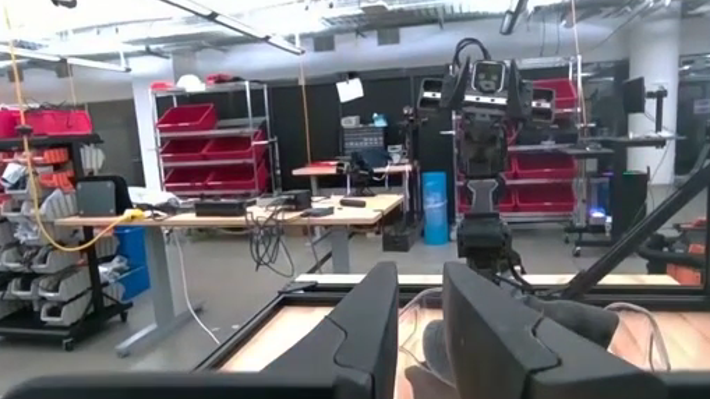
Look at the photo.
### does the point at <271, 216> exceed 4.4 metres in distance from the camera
No

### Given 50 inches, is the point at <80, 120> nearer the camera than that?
No

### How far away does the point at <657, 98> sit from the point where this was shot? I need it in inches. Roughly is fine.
136 inches

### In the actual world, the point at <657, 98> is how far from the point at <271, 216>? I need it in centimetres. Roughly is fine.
321 centimetres

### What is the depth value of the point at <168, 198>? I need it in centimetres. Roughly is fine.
270 centimetres

